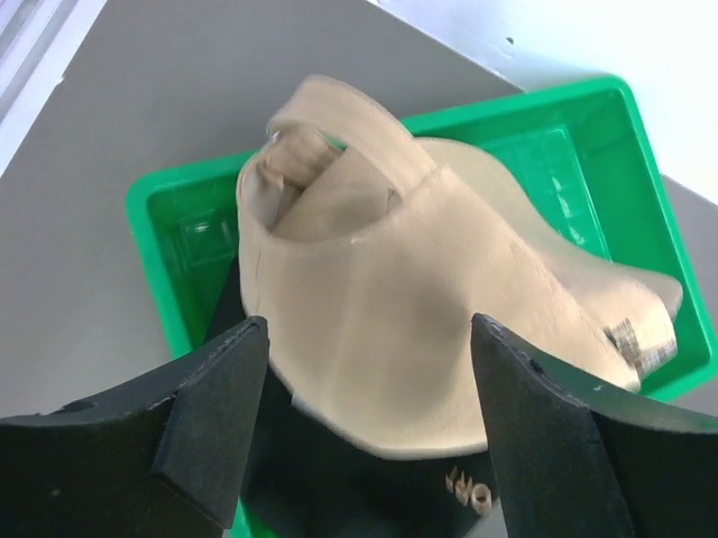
Operator: Measured from the camera, is the spot at (x=291, y=195) farther than the spot at (x=274, y=89)?
Robot: No.
Operator: Measured from the camera, is the spot at (x=252, y=35) farther than the spot at (x=574, y=473)?
Robot: Yes.
Operator: Measured from the camera, is the spot at (x=195, y=353) farther than the spot at (x=264, y=339)?
Robot: No.
Operator: At what distance from the camera does the spot at (x=499, y=145) appear, in centimetres?
Robot: Close to 36.9 cm.
Operator: how far is it the spot at (x=274, y=89) to the spot at (x=499, y=145)
In centimetres, please.
Robot: Estimated: 18.9 cm.
Operator: dist the spot at (x=252, y=35) to the spot at (x=291, y=195), in centimetres?
Robot: Close to 18.1 cm.
Operator: The spot at (x=264, y=339) to the spot at (x=574, y=473), how far, in centimetres?
Robot: About 10.0 cm, straight-line.
